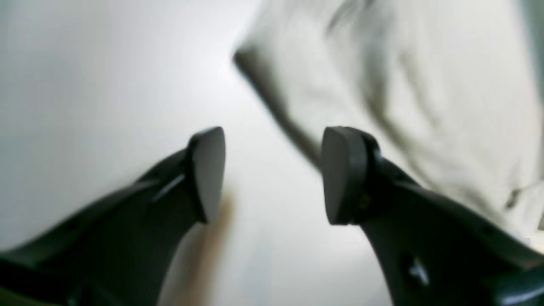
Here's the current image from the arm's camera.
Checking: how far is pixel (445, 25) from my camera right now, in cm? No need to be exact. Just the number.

26

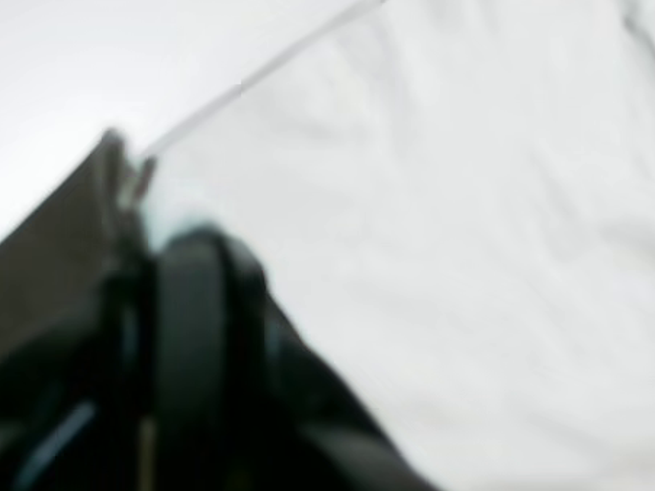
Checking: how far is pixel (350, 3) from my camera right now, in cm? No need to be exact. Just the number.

29

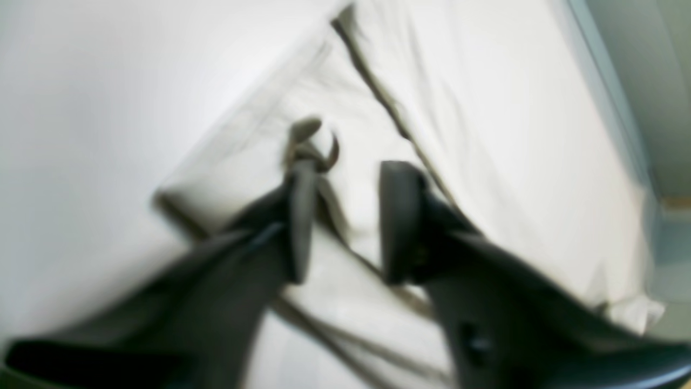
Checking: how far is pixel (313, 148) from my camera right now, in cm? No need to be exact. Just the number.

19

